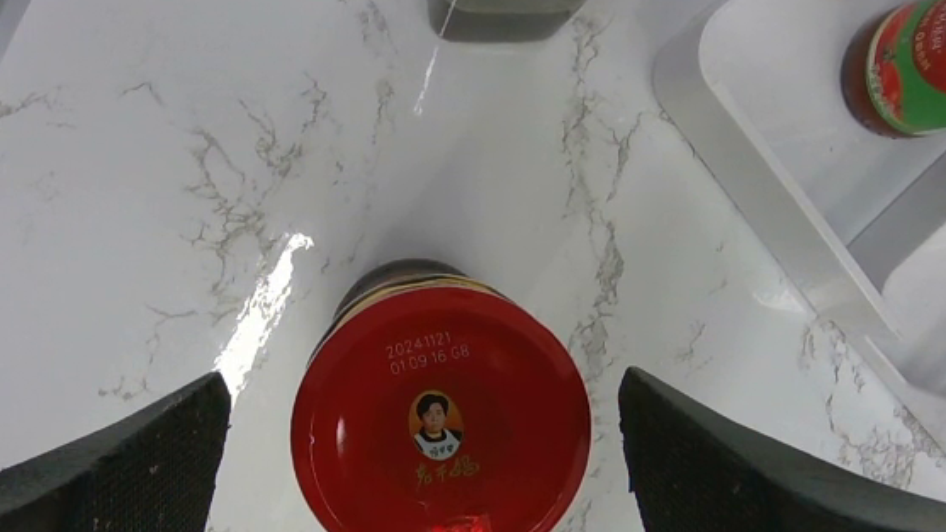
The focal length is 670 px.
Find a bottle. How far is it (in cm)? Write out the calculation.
Pixel: (902, 62)
Opposite edges: (900, 7), (900, 136)
Size in the image = 136 - 7 = 129 px
Actual size ~ 4.9 cm
Depth = focal length * actual size / size in the image = 670 * 4.9 / 129 = 25.4 cm
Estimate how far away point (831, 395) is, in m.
0.294
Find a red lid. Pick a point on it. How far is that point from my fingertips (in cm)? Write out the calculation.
Where the fingertips would meet: at (419, 386), depth ~ 14.9 cm
Red lid: at (442, 492), depth ~ 14.4 cm
Ahead = object depth - fingertip depth = 14.4 - 14.9 = -0.5 cm
Right of the fingertips ~ 0.5 cm
Down from the fingertips ~ 2.2 cm
Straight-line distance = sqrt(ahead**2 + right**2 + down**2) = sqrt((-0.5)**2 + 0.5**2 + 2.2**2) = 2.3 cm
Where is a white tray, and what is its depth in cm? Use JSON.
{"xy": [853, 208], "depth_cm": 28.1}
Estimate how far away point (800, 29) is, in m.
0.272
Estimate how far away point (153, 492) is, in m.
0.112
